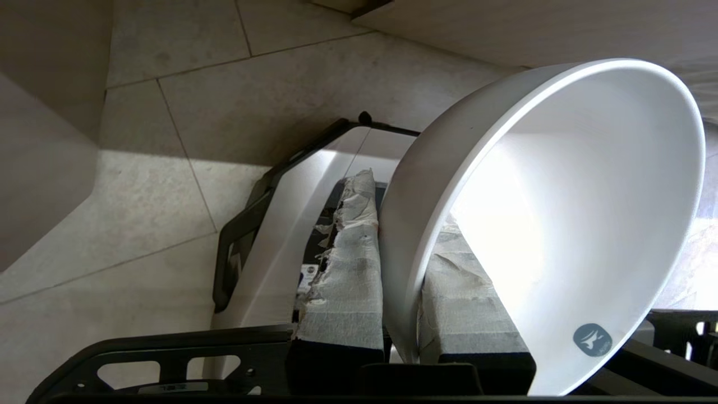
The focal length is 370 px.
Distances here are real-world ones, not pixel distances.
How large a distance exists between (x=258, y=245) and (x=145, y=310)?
14.99 inches

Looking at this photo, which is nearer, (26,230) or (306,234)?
(26,230)

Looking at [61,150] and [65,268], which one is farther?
[65,268]

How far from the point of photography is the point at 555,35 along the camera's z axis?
566 millimetres

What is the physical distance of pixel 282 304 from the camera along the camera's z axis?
2.015ft

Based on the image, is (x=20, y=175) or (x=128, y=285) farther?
(x=128, y=285)

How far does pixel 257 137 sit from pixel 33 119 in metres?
0.405

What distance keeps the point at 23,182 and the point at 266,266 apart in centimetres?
31.8

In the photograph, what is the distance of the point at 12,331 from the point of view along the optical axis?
70.1 cm

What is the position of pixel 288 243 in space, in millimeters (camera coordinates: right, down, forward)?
(-115, 59, 587)

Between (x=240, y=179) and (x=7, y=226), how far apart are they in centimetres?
42.2

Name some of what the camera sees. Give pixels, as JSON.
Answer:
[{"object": "white bowl", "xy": [561, 224]}]

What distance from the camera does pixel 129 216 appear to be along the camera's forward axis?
0.725m

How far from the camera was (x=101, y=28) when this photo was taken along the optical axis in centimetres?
54.9

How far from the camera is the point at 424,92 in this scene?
877mm

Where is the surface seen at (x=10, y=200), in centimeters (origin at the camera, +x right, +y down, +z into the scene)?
(-37.6, -0.8, 38.7)

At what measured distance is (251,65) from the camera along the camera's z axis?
0.728 m

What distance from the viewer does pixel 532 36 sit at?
1.955 ft
